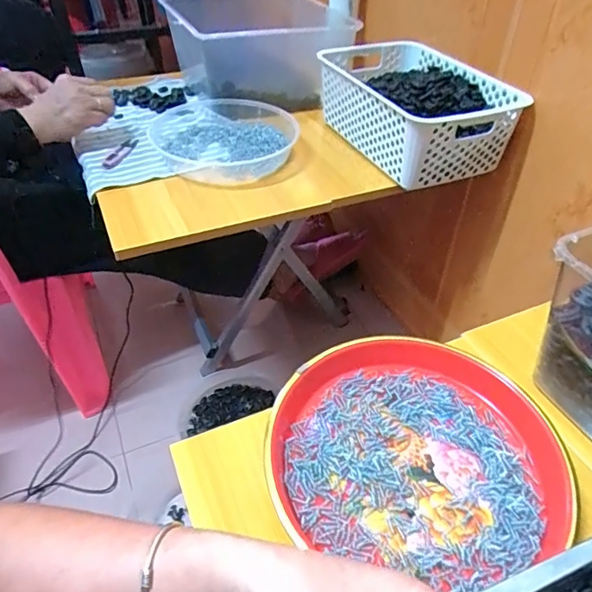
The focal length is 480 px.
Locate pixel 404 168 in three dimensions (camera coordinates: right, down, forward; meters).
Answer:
(0.168, -0.197, 0.746)

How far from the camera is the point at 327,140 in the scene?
0.95 metres

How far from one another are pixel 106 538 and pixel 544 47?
2.924 ft

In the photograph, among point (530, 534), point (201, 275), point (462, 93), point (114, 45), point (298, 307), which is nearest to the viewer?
point (530, 534)

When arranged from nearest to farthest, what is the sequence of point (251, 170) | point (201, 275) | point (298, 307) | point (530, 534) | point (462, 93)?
point (530, 534), point (251, 170), point (462, 93), point (201, 275), point (298, 307)

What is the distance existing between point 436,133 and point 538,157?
0.738 ft

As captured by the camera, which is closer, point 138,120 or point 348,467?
point 348,467

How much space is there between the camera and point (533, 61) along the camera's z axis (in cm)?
79.6

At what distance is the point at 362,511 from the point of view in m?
0.35

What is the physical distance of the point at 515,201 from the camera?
0.86m

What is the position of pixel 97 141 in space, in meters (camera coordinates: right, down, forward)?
(-0.338, -0.264, 0.821)

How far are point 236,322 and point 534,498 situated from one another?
712 millimetres

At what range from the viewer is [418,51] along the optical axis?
102.3 centimetres

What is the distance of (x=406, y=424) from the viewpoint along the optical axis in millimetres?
403

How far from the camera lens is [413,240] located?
3.800ft

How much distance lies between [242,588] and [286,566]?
0.02m

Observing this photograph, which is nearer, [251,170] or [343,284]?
[251,170]

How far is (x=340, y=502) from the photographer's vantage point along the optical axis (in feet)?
1.16

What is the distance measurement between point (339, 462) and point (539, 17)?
79.5 cm

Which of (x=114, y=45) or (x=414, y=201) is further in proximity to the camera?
(x=114, y=45)

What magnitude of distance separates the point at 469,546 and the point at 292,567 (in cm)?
16.4

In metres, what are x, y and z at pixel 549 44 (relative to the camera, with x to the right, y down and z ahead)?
(0.403, -0.401, 0.768)

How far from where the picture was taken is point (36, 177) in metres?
0.85
